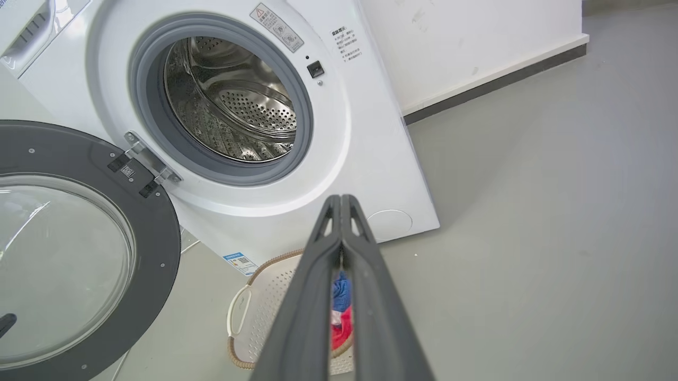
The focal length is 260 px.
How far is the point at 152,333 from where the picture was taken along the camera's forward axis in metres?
0.923

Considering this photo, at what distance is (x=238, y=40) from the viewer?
0.405 m

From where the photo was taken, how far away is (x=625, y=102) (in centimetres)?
67.5

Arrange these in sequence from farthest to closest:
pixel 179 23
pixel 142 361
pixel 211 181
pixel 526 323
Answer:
pixel 142 361 > pixel 211 181 > pixel 526 323 > pixel 179 23

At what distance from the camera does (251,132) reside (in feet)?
2.959

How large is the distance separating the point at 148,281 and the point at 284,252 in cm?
31.7

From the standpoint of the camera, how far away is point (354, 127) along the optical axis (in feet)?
1.563

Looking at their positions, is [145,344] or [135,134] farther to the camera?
[145,344]

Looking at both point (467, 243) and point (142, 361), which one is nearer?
point (467, 243)

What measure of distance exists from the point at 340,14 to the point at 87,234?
0.565 meters

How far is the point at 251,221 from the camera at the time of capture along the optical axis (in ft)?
2.169

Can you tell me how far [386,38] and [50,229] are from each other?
100.6 centimetres

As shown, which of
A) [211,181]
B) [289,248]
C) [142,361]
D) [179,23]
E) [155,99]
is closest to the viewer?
[179,23]

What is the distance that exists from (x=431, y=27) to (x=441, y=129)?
348 mm

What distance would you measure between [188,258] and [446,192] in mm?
1103

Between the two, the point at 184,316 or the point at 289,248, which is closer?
the point at 289,248

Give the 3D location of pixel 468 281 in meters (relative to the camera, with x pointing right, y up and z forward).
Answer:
(0.283, -0.198, 0.557)

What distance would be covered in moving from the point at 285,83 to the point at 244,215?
34.6 cm

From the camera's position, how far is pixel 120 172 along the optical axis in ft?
1.663

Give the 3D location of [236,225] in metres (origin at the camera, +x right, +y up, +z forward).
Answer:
(-0.256, -0.091, 0.674)

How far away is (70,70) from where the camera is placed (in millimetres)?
431

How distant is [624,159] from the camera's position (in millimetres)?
574

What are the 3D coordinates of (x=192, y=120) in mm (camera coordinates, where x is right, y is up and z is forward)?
(-426, 204, 772)
